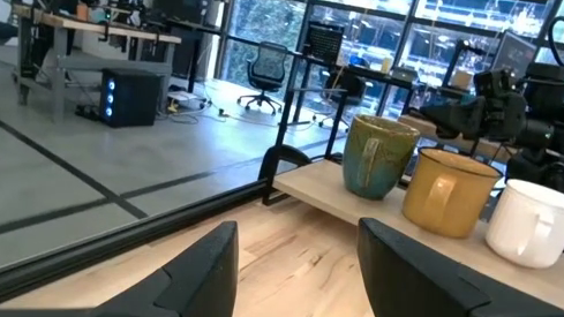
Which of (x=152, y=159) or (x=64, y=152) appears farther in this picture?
(x=152, y=159)

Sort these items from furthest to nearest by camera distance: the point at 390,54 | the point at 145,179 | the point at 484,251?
the point at 390,54 → the point at 145,179 → the point at 484,251

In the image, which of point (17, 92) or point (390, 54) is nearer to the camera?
point (17, 92)

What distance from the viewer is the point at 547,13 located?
357.9 cm

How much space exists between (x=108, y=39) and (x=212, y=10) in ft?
3.872

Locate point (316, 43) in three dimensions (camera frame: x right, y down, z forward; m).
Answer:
(0.337, -1.144, 3.776)

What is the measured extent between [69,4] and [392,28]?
3139 millimetres

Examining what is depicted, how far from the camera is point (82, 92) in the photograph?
3.269 metres

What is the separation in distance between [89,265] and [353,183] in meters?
0.364

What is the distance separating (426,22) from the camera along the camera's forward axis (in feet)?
13.093

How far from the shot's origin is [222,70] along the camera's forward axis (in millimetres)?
5319

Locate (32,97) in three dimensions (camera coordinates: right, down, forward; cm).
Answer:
(-226.7, -55.7, 327.8)

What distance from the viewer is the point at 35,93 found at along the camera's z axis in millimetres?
3271

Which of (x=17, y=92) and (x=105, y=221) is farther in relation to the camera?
(x=17, y=92)

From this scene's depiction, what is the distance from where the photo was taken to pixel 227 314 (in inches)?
3.49

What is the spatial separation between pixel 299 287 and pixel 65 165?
92.87 inches

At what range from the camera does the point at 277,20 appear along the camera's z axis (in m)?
4.798

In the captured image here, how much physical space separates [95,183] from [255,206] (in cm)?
193.6

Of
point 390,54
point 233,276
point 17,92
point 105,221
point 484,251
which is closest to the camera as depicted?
point 233,276

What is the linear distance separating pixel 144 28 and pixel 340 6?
226.0 cm

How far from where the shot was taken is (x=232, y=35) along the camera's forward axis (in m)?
5.073

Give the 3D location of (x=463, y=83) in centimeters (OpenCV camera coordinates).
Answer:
(151.5, -62.7, 323.2)

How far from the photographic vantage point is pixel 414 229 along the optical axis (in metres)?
0.503
